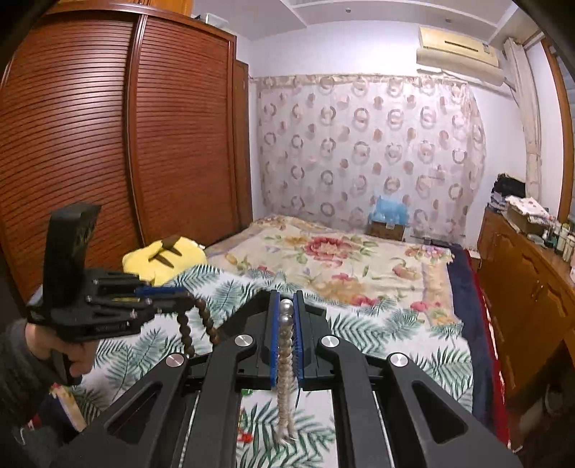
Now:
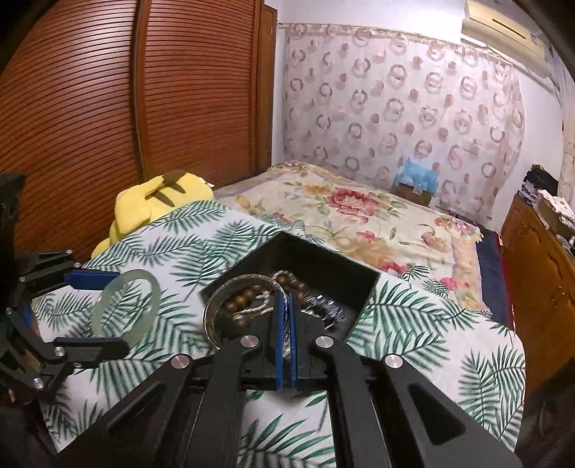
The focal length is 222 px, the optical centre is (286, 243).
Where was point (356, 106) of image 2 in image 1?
[326, 153]
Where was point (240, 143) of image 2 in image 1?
[223, 203]
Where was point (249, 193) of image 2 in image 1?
[236, 250]
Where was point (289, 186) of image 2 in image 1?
[270, 240]
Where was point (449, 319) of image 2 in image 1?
[389, 334]
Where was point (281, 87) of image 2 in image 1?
[256, 141]
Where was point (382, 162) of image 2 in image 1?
[355, 203]
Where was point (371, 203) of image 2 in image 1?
[345, 247]
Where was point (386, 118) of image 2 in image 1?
[354, 161]
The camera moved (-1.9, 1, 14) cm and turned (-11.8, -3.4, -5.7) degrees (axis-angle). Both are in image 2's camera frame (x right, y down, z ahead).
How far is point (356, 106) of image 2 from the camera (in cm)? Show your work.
In image 1: (326, 153)
Lens distortion: too large to triangulate
Depth ≈ 161.4 cm
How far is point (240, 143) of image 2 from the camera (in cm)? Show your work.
In image 1: (223, 203)
Lens distortion: too large to triangulate
Depth ≈ 117.4 cm
